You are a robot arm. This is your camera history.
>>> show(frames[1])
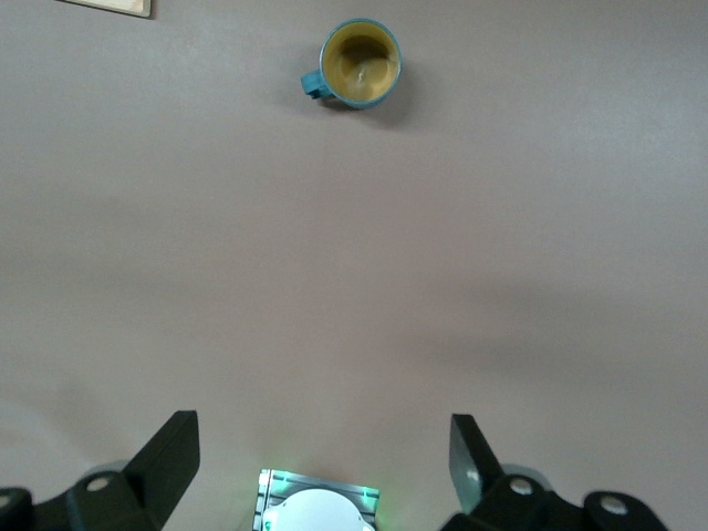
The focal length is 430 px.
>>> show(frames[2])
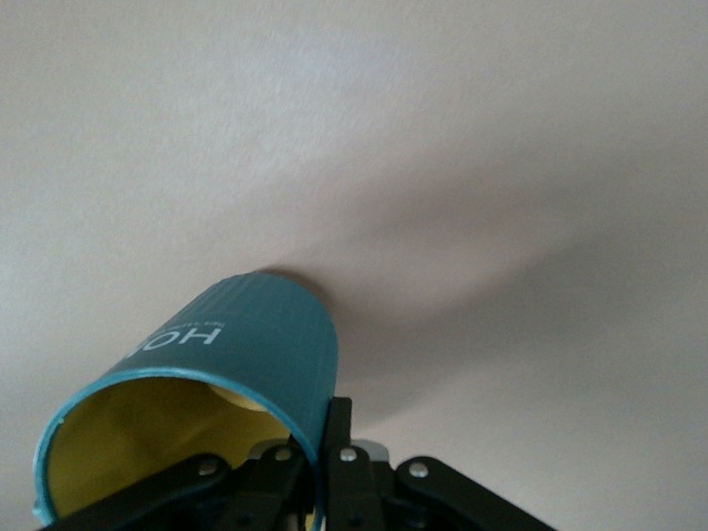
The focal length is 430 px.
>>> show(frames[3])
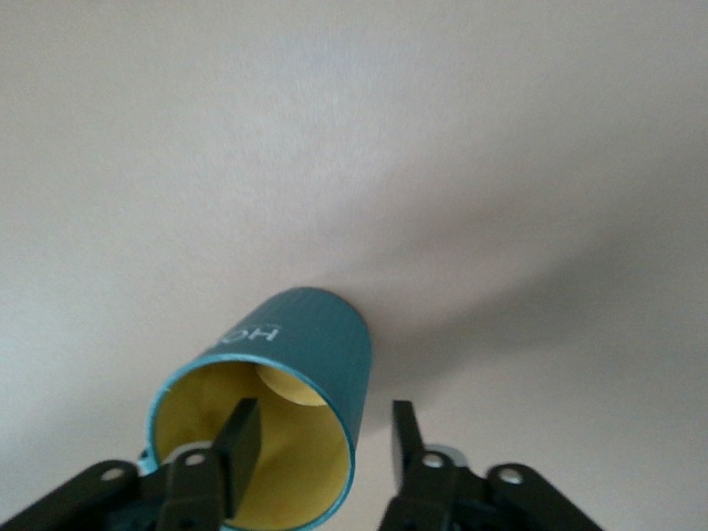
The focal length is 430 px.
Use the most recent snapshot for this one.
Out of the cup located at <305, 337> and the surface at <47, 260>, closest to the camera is the cup located at <305, 337>.
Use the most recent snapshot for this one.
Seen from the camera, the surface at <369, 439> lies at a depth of twenty-six centimetres.
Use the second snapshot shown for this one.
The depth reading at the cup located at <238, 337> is thirteen centimetres.
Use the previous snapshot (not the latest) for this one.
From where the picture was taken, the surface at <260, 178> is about twenty centimetres away.
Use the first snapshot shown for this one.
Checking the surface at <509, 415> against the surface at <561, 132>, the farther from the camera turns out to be the surface at <509, 415>.
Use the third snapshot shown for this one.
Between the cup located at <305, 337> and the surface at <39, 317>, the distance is twenty-two centimetres.
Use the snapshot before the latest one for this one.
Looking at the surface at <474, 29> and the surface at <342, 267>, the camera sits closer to the surface at <474, 29>.
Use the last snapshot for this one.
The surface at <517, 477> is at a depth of ten centimetres.
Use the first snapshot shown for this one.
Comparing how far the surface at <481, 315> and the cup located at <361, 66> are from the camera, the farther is the surface at <481, 315>.
